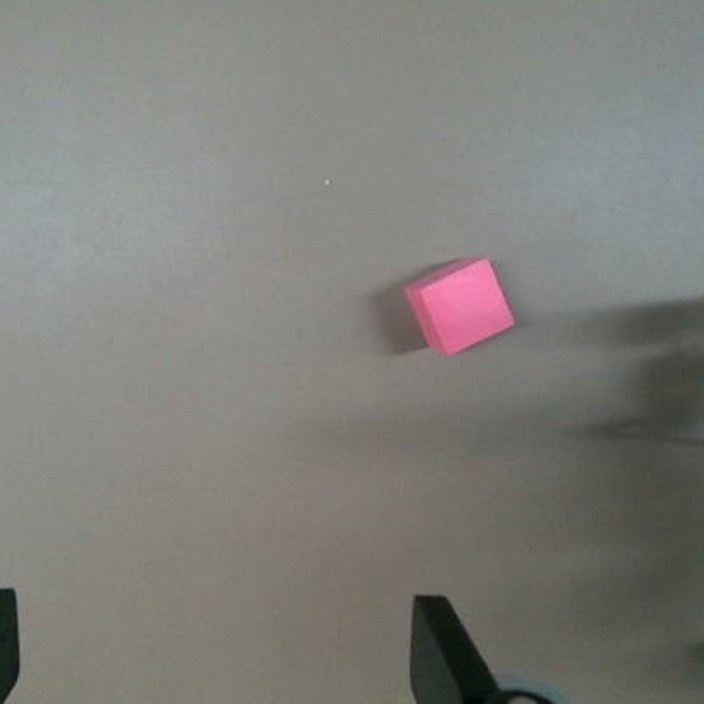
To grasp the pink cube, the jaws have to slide right.
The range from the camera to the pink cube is 53.4 cm.
